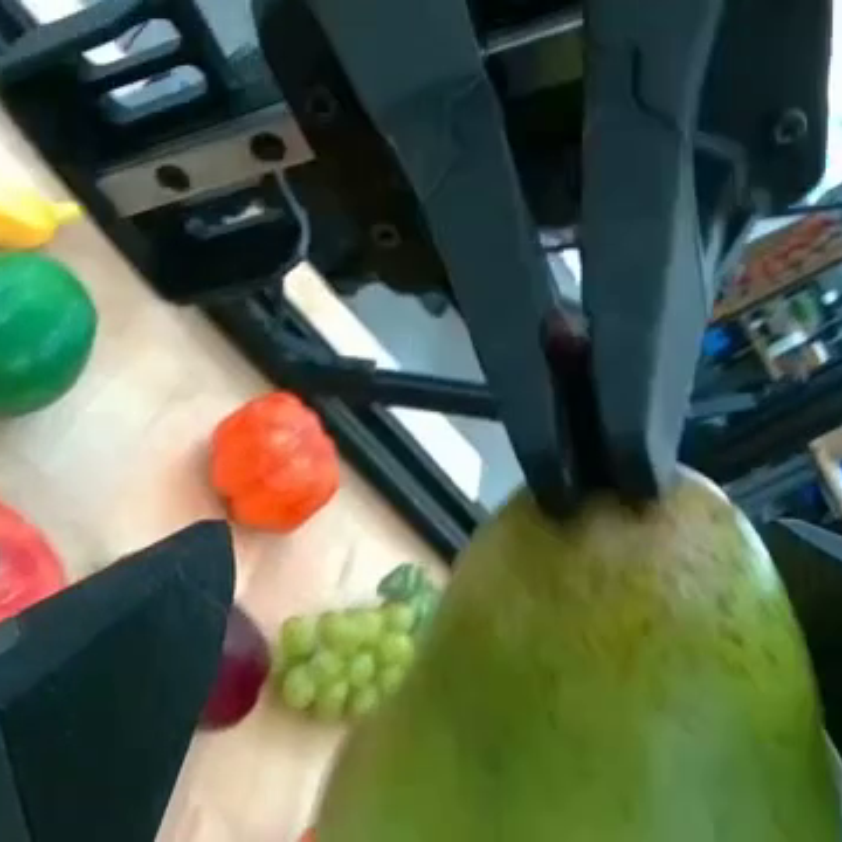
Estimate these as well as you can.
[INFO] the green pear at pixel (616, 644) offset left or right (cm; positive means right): 0.9
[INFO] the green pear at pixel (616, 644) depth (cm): 7.5
